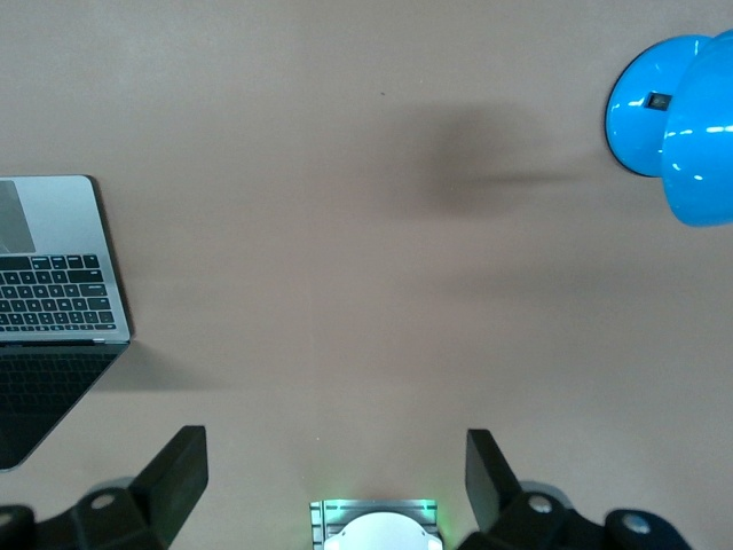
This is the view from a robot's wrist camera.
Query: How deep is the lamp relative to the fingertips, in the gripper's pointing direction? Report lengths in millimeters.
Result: Approximately 109 mm
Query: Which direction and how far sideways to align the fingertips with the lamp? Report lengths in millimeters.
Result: Right: 190 mm
